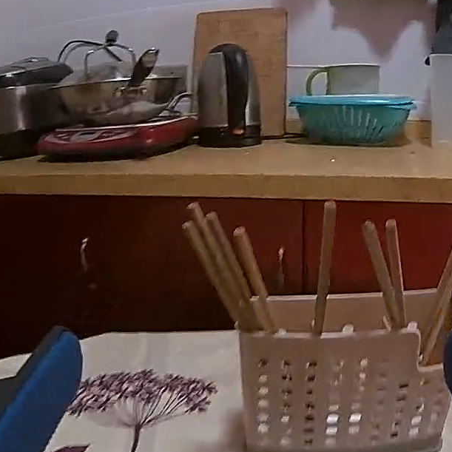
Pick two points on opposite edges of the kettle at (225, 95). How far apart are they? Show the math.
Physical size ≈ 13.8 cm
Edge pixels: (197, 96), (258, 94)
Apparent size = sqrt((258 - 197)^2 + (96 - 94)^2) = 61 px
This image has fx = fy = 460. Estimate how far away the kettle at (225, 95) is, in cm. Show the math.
Depth = focal length * physical size / apparent size = 460 * 13.8 / 61 = 104.1 cm
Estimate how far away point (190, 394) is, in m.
0.46
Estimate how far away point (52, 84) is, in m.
1.01
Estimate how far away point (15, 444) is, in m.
0.07
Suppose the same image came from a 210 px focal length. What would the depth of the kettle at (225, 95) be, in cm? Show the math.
Depth = focal length * physical size / apparent size = 210 * 13.8 / 61 = 47.5 cm
